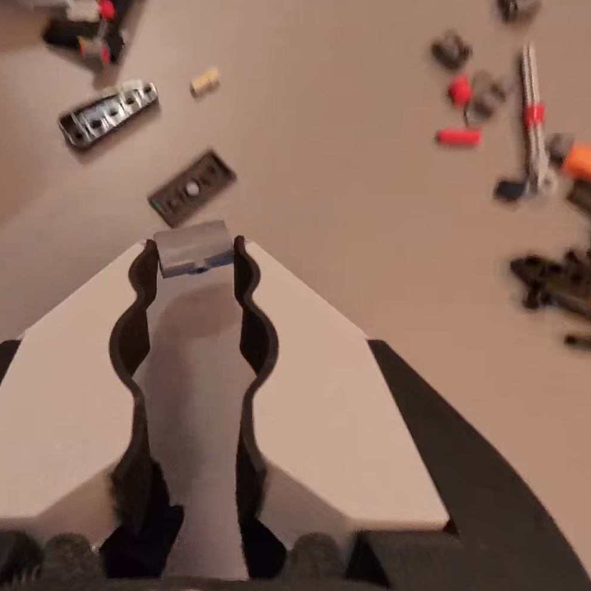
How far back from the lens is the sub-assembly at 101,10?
168 millimeters
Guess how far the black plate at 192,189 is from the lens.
180 millimeters
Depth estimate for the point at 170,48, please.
188 millimeters
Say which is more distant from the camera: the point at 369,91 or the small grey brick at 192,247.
the point at 369,91
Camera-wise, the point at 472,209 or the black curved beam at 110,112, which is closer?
the black curved beam at 110,112
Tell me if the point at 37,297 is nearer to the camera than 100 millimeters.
no
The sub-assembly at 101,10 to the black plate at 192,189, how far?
76 millimeters
